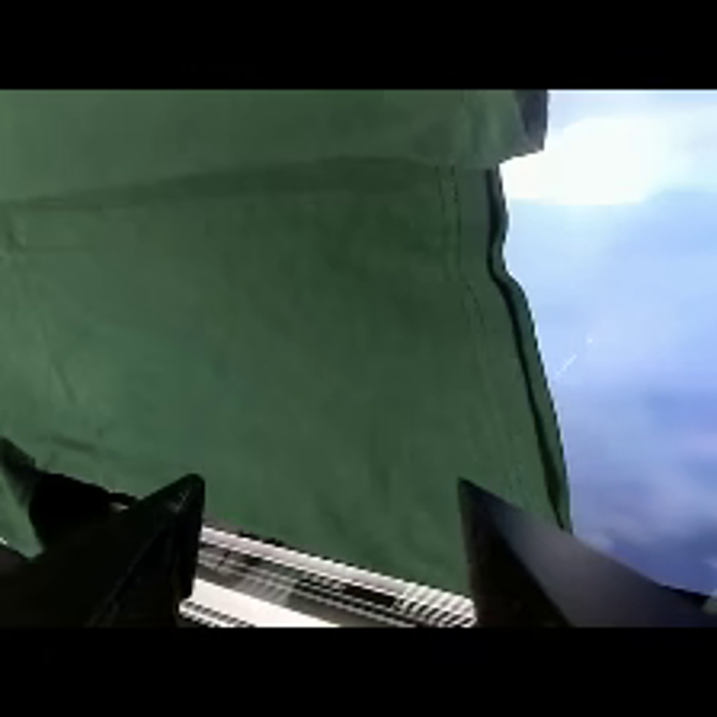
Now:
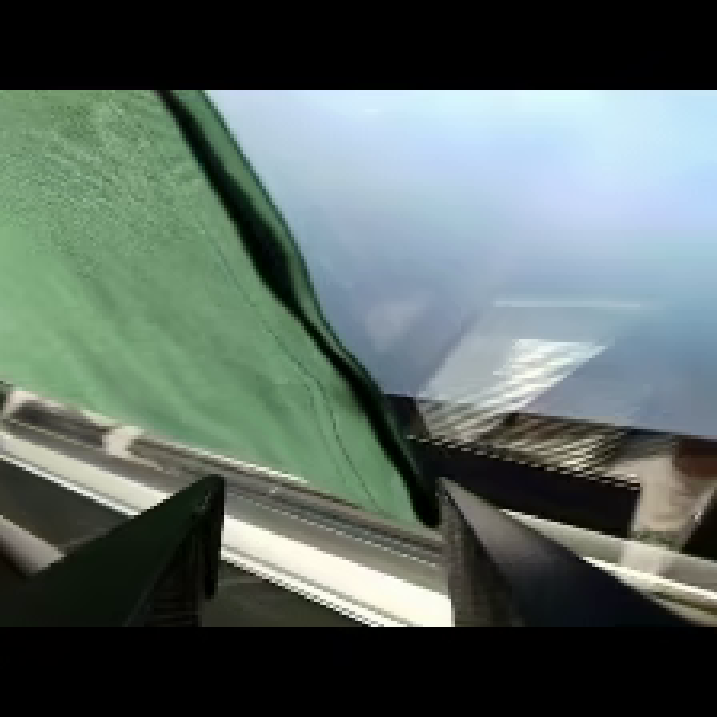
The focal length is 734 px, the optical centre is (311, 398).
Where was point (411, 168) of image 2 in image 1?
[624, 461]
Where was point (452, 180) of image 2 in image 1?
[645, 471]
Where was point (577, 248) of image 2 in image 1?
[700, 512]
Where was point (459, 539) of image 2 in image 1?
on the gripper
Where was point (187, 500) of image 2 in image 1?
on the gripper
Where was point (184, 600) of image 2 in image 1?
on the gripper
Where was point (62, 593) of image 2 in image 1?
on the gripper
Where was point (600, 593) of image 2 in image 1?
on the gripper
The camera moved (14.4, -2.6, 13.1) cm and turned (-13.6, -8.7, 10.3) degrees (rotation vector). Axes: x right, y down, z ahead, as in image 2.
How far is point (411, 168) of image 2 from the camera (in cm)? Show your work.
Same point in image 1: (624, 461)
Lens distortion: small
Without the rotation = (624, 461) rotated by (13.6, 8.7, -10.3) degrees = (764, 210)
Shift in x = 764 - 411 = 353 px
Pixels from centre = 764 - 311 = 453 px
Depth = (focal length · move right - pixels from centre · move ahead) / shift = (734 · 14.4 - 453 · 13.1) / 353 = (10569.6 - 5934.3) / 353 = 4635.3 / 353 = 13.1 cm
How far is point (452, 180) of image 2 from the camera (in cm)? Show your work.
Same point in image 1: (645, 471)
Lens distortion: small
Without the rotation = (645, 471) rotated by (13.6, 8.7, -10.3) degrees = (789, 217)
Shift in x = 789 - 452 = 337 px
Pixels from centre = 789 - 311 = 478 px
Depth = (focal length · move right - pixels from centre · move ahead) / shift = (734 · 14.4 - 478 · 13.1) / 337 = (10569.6 - 6261.8) / 337 = 4307.8 / 337 = 12.8 cm
